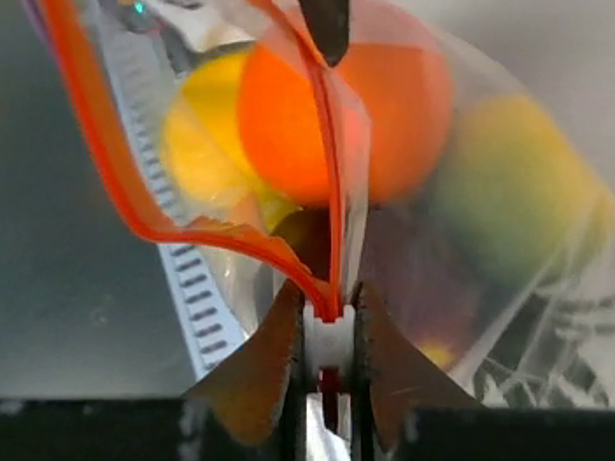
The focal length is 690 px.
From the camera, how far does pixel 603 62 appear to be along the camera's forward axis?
38.5 centimetres

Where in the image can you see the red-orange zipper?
[91,125]

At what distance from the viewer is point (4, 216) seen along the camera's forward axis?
1.700ft

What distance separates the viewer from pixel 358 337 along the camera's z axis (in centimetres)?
10.9

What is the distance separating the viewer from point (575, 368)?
31.6 cm

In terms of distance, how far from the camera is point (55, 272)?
1.633 ft

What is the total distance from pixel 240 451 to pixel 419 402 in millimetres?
42

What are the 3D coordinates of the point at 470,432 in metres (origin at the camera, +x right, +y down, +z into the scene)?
(0.008, 0.010, 0.034)

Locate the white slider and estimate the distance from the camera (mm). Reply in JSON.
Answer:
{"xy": [328, 335], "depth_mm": 111}

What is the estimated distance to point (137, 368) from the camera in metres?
0.466

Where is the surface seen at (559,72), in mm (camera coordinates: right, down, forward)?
(148, -92, 393)

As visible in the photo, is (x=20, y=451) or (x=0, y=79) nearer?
(x=20, y=451)

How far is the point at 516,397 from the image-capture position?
30.2 cm

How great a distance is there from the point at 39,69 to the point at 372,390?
50.7cm

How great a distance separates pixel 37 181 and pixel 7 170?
29 mm

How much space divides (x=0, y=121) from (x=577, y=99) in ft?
1.365

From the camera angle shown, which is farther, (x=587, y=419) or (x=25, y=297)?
(x=25, y=297)

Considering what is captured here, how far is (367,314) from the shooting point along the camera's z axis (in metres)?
0.118

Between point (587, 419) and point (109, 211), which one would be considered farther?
point (109, 211)
